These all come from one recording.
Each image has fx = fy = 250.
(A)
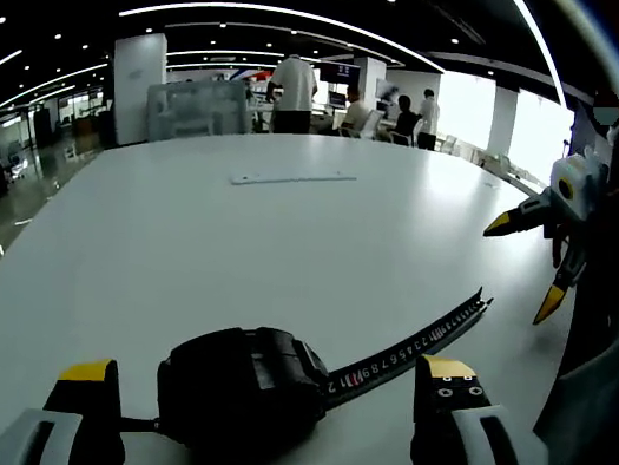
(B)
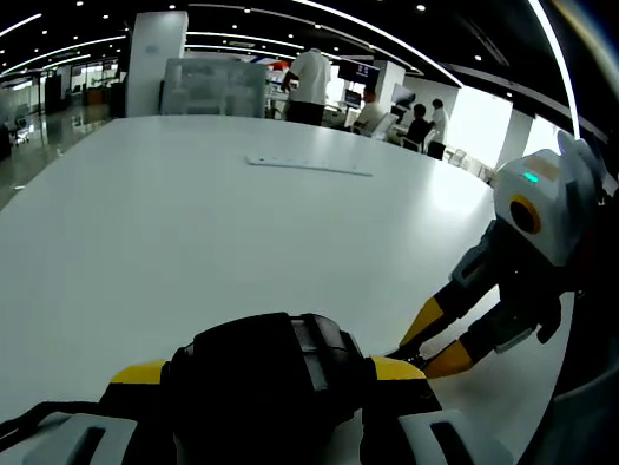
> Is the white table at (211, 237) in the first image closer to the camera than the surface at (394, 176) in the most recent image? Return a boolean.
True
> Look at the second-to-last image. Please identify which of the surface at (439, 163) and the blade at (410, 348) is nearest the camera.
blade at (410, 348)
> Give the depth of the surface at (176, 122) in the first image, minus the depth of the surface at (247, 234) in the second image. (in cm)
71
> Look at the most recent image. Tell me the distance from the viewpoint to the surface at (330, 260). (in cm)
25
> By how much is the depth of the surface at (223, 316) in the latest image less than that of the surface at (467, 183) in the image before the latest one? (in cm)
52
